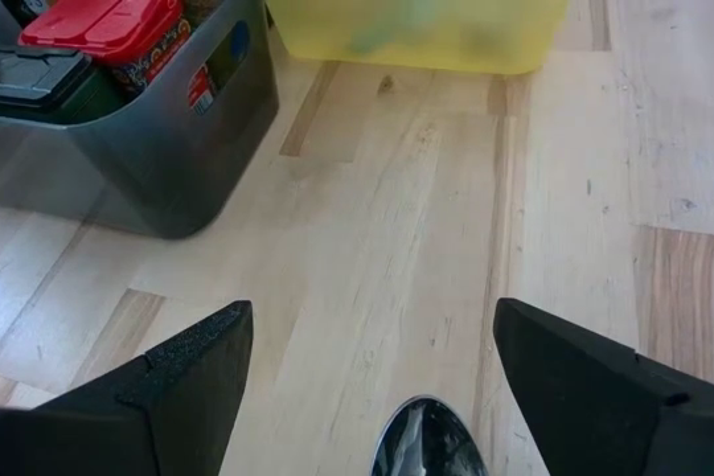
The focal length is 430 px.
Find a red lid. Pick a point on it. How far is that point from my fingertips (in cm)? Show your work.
Where the fingertips would meet: at (375, 318), depth: about 11.0 cm
Red lid: at (113, 28), depth: about 17.4 cm
Forward = object depth - fingertip depth = 17.4 - 11.0 = 6.4 cm
Right of the fingertips: about -10.2 cm
Down from the fingertips: about -10.7 cm
Total distance = sqrt(forward^2 + right^2 + down^2) = sqrt(6.4^2 + (-10.2)^2 + (-10.7)^2) = 16.1 cm
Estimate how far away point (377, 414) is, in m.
0.157
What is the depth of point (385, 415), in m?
0.156
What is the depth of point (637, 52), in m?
0.248
